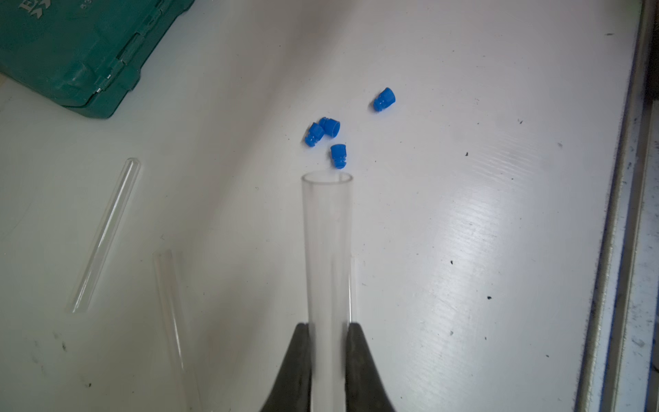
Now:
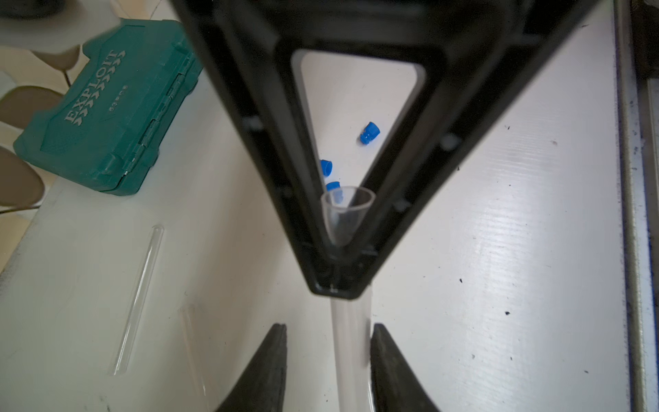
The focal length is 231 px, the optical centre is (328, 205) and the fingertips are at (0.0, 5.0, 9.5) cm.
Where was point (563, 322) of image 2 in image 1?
[535, 311]
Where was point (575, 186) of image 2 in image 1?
[569, 189]
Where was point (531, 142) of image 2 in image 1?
[538, 141]
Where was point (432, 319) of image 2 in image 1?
[419, 294]
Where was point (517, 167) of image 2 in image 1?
[522, 162]
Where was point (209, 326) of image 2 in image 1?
[188, 275]
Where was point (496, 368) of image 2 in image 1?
[471, 345]
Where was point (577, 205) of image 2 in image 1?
[568, 207]
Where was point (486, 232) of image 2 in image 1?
[483, 220]
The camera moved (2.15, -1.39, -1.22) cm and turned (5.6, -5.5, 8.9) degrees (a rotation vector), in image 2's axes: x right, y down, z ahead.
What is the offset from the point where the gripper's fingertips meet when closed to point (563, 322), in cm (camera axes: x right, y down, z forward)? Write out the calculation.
Same point in image 1: (535, 311)
Lens distortion: small
Without the rotation = (535, 311) rotated by (-5.6, 5.5, -8.9) degrees = (609, 312)
Disparity in x = 609 - 563 = 46 px
Pixels from centre = 609 - 328 = 281 px
Depth = (focal length × move right - pixels from centre × move ahead) / disparity = (231 × 2.15 - 281 × (-1.22)) / 46 = (496.65 - (-342.82)) / 46 = 839.47 / 46 = 18.2 cm
Right of the camera ≈ 18.6 cm
Down from the camera ≈ 8.7 cm
Offset = (right, down, depth) - fingertips = (18.6, 8.7, 18.2) - (0.0, 5.0, 9.5) = (18.6, 3.7, 8.7) cm
Between the fingers? no
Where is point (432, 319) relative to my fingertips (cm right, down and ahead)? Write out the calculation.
Same point in image 1: (419, 294)
Lens distortion: small
Without the rotation = (419, 294) rotated by (-5.6, 5.5, -8.9) degrees = (466, 307)
Disparity in x = 466 - 432 = 34 px
Pixels from centre = 466 - 328 = 138 px
Depth = (focal length × move right - pixels from centre × move ahead) / disparity = (231 × 2.15 - 138 × (-1.22)) / 34 = (496.65 - (-168.36)) / 34 = 665.01 / 34 = 19.6 cm
Right of the camera ≈ 8.8 cm
Down from the camera ≈ 9.0 cm
Offset = (right, down, depth) - fingertips = (8.8, 9.0, 19.6) - (0.0, 5.0, 9.5) = (8.8, 4.0, 10.1) cm
Between the fingers? no
